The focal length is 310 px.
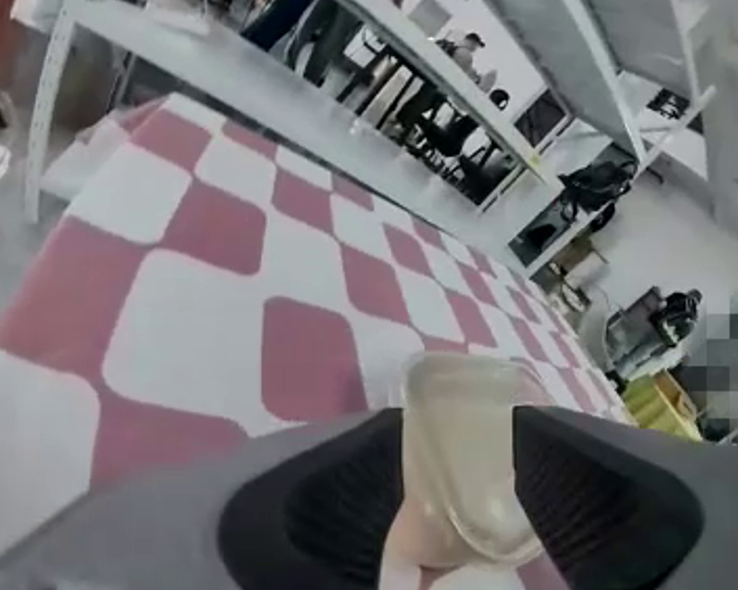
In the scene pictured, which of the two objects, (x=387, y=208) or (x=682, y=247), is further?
(x=682, y=247)

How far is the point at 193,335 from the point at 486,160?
280.5 cm

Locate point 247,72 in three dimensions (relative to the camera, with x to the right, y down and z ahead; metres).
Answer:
(-0.444, -0.716, 0.922)

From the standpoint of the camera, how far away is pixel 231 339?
0.184m

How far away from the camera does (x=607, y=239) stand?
4.266 m

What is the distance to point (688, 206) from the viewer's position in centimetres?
316.6

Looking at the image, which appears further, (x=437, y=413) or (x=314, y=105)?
(x=314, y=105)

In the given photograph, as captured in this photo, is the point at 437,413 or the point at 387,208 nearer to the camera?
the point at 437,413

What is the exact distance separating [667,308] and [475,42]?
433.4 centimetres

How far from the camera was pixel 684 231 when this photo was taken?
127.64 inches

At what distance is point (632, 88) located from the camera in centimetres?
124.4

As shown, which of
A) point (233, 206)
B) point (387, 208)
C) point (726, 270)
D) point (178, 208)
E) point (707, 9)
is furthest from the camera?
point (726, 270)

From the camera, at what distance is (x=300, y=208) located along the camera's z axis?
31.5 centimetres

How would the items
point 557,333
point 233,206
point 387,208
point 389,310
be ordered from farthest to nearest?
1. point 557,333
2. point 387,208
3. point 389,310
4. point 233,206

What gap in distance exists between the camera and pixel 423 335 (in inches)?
11.66

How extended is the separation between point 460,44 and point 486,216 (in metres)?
3.339

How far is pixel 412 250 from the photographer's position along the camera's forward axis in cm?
41.6

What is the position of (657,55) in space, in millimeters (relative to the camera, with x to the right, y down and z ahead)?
(1311, -1157, 833)

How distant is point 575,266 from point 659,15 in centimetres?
463.4

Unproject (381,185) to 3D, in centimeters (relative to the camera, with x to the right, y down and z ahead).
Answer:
(3.5, -39.2, 110.0)

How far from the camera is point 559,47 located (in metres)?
0.893

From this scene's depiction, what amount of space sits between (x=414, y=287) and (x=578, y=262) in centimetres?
541.5

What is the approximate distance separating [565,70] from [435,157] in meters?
2.035
